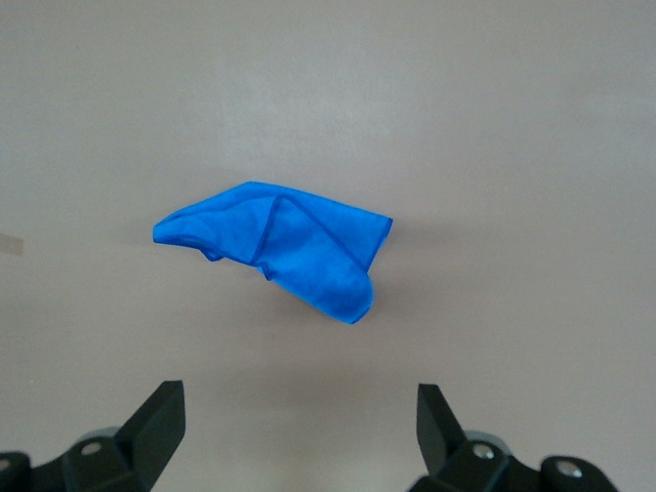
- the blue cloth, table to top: 0.058 metres.
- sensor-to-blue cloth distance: 0.508 metres.
